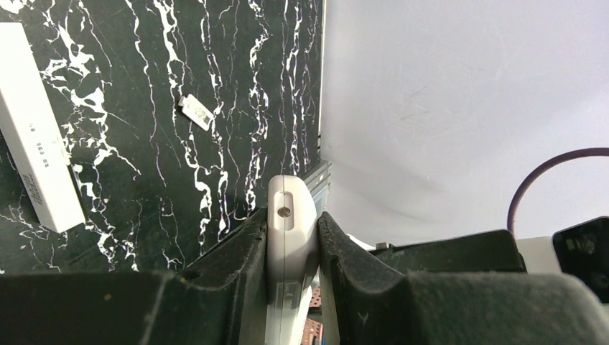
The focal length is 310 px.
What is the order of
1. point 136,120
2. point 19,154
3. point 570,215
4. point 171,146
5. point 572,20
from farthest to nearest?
point 570,215 → point 572,20 → point 171,146 → point 136,120 → point 19,154

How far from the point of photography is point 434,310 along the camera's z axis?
31 mm

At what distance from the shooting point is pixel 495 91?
1.954ft

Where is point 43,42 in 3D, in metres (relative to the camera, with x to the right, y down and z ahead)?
(-0.194, -0.101, 0.233)

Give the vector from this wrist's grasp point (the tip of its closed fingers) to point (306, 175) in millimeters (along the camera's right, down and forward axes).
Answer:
(20, -19, 586)

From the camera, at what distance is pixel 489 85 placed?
0.597 metres

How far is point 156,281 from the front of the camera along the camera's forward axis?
0.117 feet

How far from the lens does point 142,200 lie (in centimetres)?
34.1

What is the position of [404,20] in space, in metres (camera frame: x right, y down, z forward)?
(0.215, -0.315, 0.627)

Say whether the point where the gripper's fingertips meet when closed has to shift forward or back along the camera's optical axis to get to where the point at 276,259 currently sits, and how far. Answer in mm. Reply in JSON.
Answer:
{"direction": "back", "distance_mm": 39}

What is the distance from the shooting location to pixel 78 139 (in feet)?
0.882

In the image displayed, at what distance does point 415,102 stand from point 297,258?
0.645m

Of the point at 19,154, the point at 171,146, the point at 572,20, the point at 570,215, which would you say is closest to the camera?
the point at 19,154

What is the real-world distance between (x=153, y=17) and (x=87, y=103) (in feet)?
0.358

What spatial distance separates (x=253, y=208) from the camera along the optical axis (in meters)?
0.552

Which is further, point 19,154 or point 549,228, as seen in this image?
point 549,228

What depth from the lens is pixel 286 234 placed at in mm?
112

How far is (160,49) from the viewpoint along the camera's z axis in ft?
1.055

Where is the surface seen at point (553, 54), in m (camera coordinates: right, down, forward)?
(0.445, -0.212, 0.536)

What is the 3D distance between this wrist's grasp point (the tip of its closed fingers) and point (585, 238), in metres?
0.168

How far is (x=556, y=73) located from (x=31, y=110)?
2.410 ft

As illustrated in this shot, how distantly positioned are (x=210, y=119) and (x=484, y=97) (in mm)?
528

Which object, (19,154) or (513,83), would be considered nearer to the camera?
(19,154)

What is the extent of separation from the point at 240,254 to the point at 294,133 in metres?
0.555

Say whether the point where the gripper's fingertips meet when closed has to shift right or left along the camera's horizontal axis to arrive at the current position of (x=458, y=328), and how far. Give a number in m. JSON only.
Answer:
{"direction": "right", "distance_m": 0.018}

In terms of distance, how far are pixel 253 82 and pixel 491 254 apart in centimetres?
39.4
